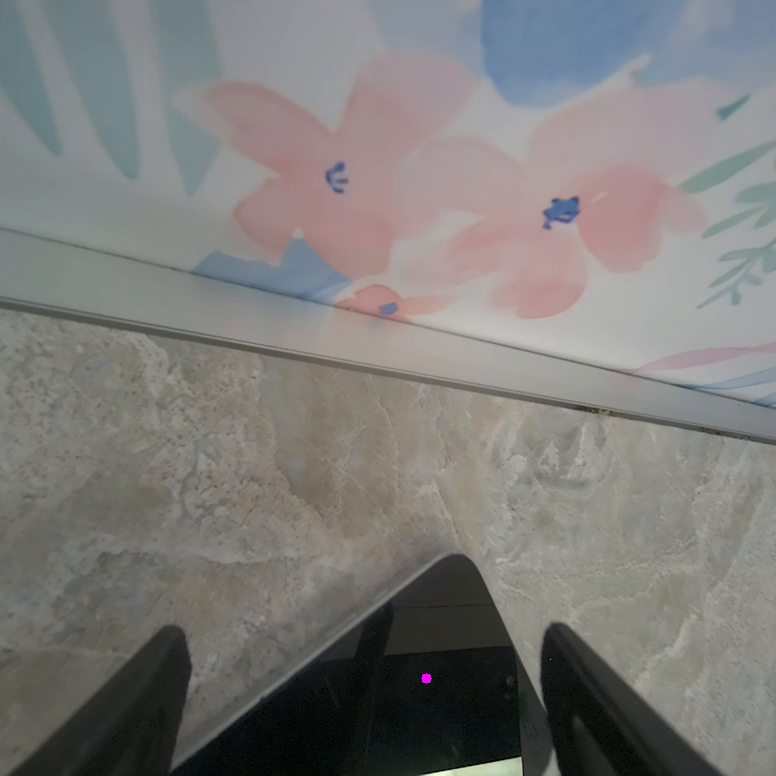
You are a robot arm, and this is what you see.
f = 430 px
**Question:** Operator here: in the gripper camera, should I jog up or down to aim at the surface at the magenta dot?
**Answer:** It's down.

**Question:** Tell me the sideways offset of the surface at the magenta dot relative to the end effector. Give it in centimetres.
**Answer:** Close to 1.9cm right.

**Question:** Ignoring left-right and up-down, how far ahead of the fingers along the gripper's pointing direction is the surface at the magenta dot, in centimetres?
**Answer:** I'd say 1.7cm.

